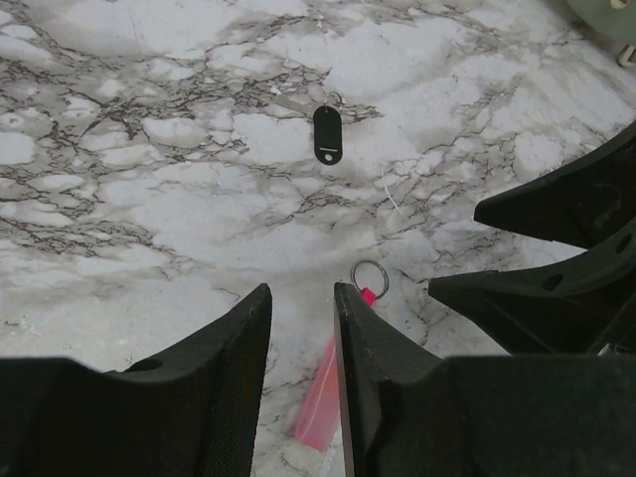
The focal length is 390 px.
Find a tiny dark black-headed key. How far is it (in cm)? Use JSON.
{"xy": [328, 121], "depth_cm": 29.9}
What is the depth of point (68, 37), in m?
0.251
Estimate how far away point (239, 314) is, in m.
0.108
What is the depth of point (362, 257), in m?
0.278
